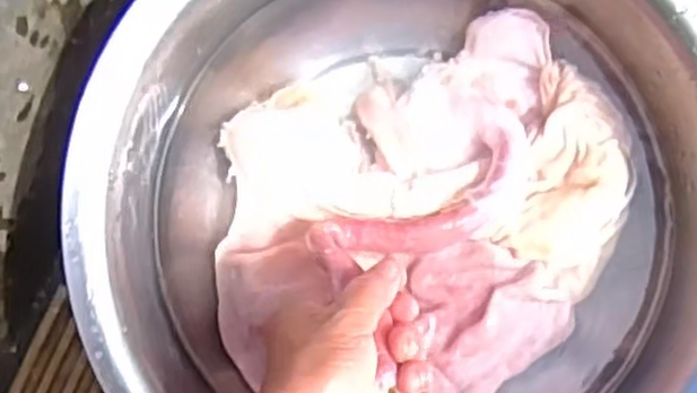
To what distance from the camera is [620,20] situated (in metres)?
0.447

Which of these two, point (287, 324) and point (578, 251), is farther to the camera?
point (578, 251)

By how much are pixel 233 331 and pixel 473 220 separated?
145mm

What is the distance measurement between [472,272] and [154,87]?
7.85 inches

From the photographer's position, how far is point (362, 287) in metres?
0.398

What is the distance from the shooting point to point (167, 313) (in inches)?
17.43

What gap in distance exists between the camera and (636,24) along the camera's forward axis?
438 millimetres

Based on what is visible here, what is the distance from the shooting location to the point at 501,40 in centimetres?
48.0

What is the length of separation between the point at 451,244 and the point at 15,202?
23.1cm

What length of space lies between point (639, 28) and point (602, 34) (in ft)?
0.103

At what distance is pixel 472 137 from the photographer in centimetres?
47.6

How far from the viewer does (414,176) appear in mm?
466

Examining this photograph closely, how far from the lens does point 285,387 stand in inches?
14.04

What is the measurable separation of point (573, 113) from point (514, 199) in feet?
0.195

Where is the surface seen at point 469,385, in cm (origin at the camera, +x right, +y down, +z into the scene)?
(6.8, 10.7, 46.6)

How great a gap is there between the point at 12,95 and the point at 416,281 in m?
0.226

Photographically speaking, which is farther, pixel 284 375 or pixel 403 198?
pixel 403 198

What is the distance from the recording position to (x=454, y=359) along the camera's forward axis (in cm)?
45.8

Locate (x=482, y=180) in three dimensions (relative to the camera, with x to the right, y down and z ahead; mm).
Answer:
(76, -9, 466)

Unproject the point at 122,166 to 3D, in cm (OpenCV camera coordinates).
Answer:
(-10.8, -1.4, 41.3)

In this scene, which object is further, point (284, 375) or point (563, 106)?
point (563, 106)
